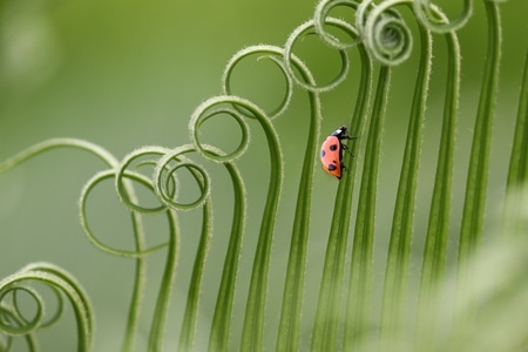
Relative to the camera, the green stem at <405, 202> sits at a depth of 23cm.
